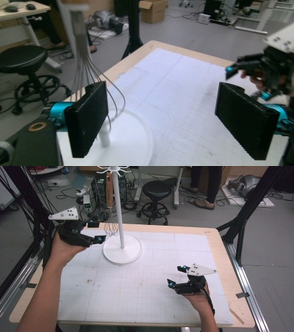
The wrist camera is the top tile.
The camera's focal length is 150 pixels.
### Depth reading at pixel (161,58)? Reply in plain English.
0.64 m from the camera.

### Quick one: depth of pixel (107,20)? Reply in plain English.
Somewhere near 2.43 m.

### Camera-to-pixel (8,97) range? Reply in plain English.
Somewhere near 1.33 m.

### the depth at pixel (131,148)? Reply in plain English.
Its depth is about 0.32 m.

### Farther one, pixel (221,127) or pixel (94,43)? Reply in plain English.
That would be pixel (94,43).

### Depth to pixel (253,26), please. Reply in plain English.
It's roughly 3.06 m from the lens.

### Checking: how far is pixel (221,127) from pixel (8,97)? Reply in plain English.
Best guess: 1.72 m.

